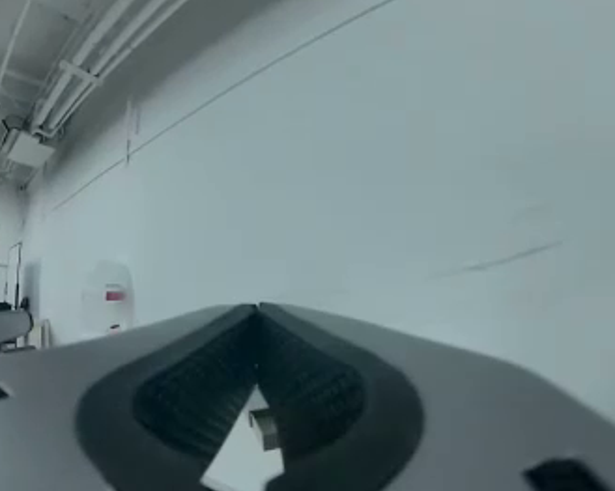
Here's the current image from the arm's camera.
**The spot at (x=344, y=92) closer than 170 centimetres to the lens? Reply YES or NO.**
YES

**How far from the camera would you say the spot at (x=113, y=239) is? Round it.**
about 173 centimetres

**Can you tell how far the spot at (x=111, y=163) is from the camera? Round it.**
about 178 centimetres

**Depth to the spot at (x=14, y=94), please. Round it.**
about 178 centimetres

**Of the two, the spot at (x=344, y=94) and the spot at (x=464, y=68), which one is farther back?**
the spot at (x=344, y=94)

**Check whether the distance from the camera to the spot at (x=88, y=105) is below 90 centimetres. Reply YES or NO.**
NO

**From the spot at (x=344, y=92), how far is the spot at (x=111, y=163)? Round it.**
about 183 centimetres

